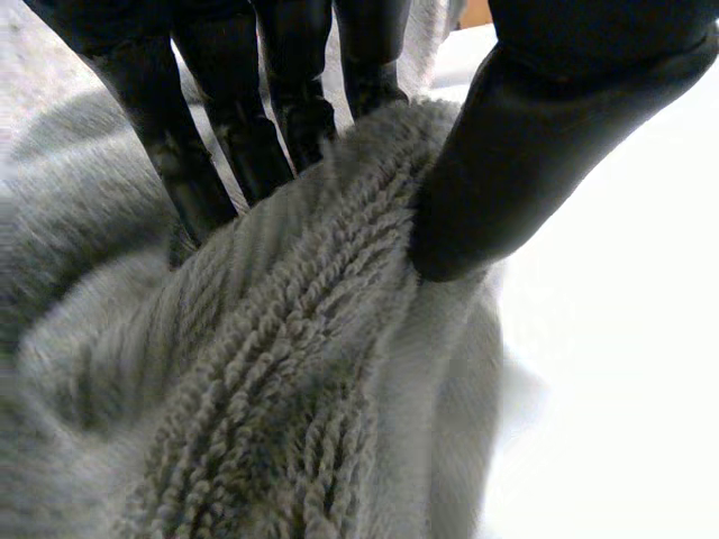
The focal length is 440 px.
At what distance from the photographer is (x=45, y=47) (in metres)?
0.579

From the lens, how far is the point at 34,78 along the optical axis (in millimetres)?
575

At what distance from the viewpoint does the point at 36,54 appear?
573 millimetres
